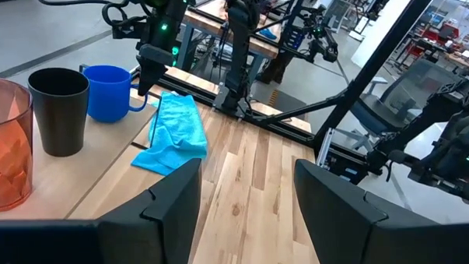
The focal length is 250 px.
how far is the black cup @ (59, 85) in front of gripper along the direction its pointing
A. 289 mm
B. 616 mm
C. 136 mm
A. 289 mm
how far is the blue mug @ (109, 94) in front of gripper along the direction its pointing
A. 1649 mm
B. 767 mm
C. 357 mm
C. 357 mm
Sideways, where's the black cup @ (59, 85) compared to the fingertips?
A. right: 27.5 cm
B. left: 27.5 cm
B. left: 27.5 cm
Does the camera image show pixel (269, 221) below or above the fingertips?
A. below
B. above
A. below
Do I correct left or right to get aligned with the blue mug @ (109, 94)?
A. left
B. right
A. left
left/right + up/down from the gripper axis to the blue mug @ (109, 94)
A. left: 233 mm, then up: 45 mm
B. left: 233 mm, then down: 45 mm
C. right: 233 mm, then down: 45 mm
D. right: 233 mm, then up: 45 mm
B. left: 233 mm, then down: 45 mm
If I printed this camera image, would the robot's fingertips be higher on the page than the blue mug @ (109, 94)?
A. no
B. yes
A. no
